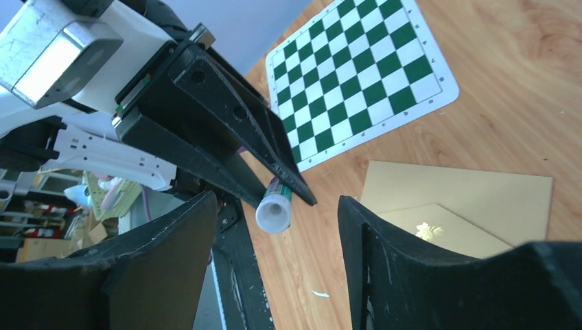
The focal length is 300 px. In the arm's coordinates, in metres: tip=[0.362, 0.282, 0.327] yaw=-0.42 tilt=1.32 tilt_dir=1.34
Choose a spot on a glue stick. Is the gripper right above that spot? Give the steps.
Glue stick: pixel (273, 210)
Where the gripper would land: (291, 203)
Offset right in the image ≈ -0.012 m
Offset up in the image ≈ -0.002 m
Image right, in the arm's axes = (cos(yaw), sin(yaw)) = (cos(-0.42), sin(-0.42)) = (0.913, -0.408)
Image up, in the arm's axes = (-sin(yaw), cos(yaw)) = (0.408, 0.913)
Move = offset right * image right + offset up * image up = -0.012 * (0.913, -0.408) + (-0.002) * (0.408, 0.913) = (-0.012, 0.003) m
Goal = tip + move = (0.362, 0.282) + (-0.012, 0.003) = (0.350, 0.285) m
Distance to move = sqrt((-0.012)^2 + 0.003^2) = 0.012 m
Lined up (within 0.02 m)? 0.012 < 0.02, so yes
